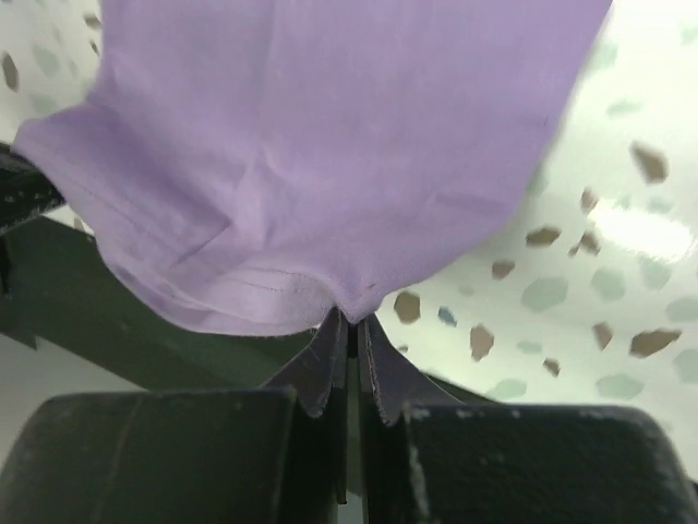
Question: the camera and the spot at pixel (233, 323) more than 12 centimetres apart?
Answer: Yes.

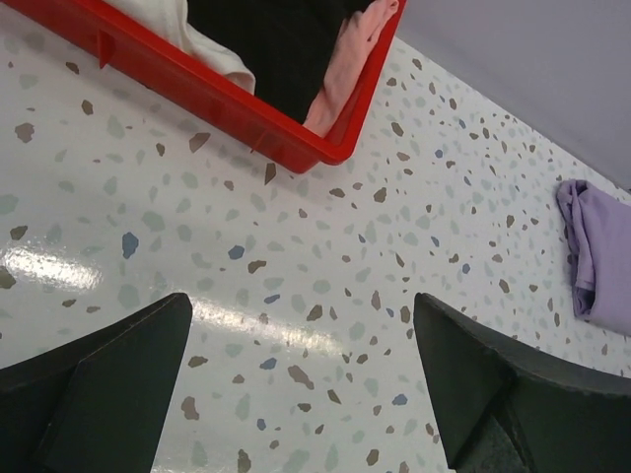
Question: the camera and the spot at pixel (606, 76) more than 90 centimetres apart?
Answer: No.

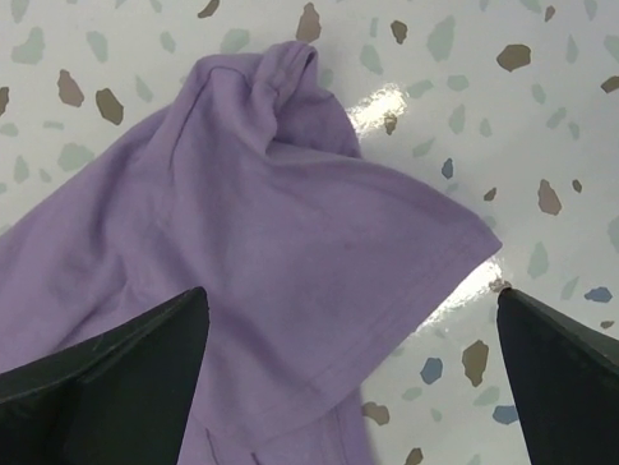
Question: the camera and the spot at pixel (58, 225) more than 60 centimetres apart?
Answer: No.

